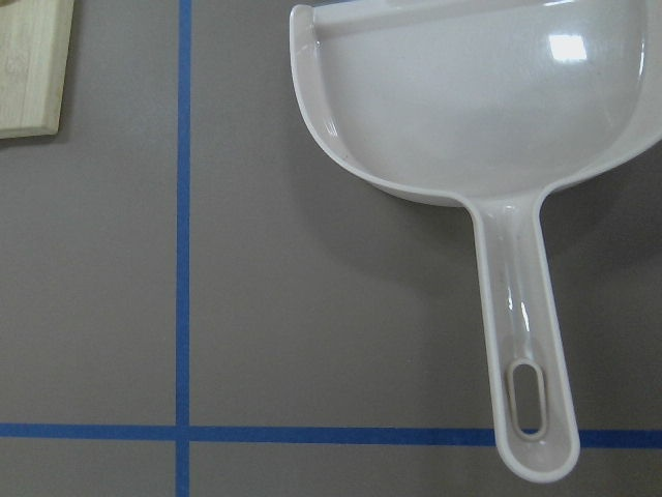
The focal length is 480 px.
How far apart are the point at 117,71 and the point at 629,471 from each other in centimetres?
43.7

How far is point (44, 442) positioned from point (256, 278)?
19.7 centimetres

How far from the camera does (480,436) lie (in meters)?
0.284

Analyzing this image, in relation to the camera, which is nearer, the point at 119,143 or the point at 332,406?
the point at 332,406

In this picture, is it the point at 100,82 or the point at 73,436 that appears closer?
the point at 73,436

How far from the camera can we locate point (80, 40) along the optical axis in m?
0.387

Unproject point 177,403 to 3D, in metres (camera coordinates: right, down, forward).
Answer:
(-0.105, 0.104, 0.328)

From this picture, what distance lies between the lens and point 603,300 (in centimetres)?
28.0

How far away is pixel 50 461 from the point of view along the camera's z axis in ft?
1.126

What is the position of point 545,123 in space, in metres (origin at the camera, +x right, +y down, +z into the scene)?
(0.133, -0.079, 0.299)

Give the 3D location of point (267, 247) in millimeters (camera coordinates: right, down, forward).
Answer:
(-44, -2, 329)

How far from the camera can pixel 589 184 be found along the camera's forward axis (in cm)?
28.9

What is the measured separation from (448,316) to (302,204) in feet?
0.396

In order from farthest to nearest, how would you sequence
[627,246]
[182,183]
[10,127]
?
[10,127], [182,183], [627,246]

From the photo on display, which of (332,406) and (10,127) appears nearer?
(332,406)

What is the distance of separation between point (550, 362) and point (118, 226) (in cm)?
30.0

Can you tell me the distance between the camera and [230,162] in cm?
34.4

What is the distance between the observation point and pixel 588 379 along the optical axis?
27.6 centimetres

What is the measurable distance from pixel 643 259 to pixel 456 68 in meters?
0.163

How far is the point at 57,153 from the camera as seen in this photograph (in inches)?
14.83

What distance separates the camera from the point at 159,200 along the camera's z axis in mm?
352

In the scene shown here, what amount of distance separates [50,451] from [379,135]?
0.323 metres

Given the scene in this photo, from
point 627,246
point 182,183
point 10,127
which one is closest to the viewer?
point 627,246
